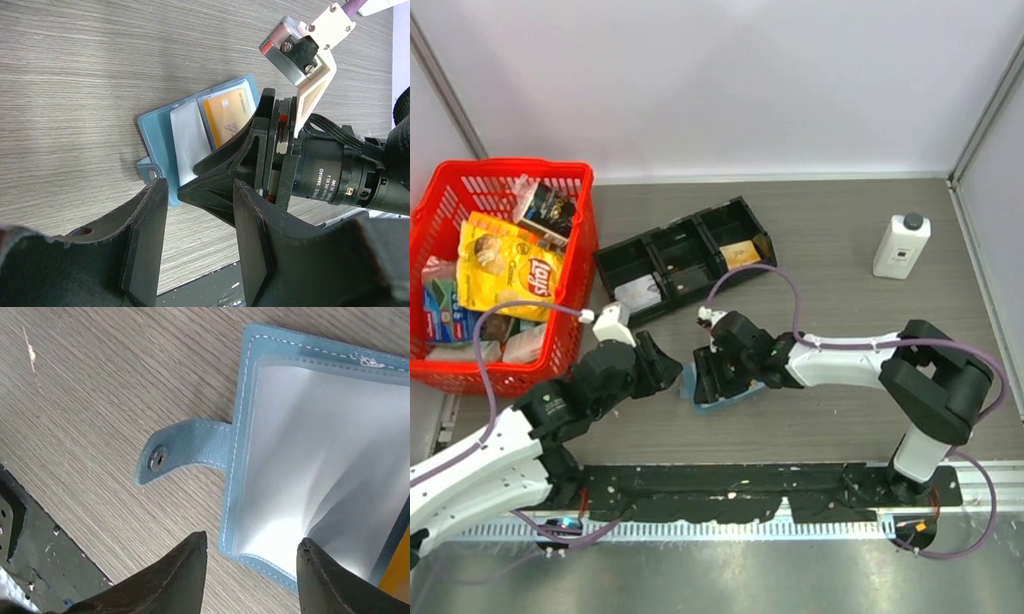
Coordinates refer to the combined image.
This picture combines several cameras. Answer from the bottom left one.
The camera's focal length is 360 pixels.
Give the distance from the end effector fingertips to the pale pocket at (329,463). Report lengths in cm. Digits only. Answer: 4.6
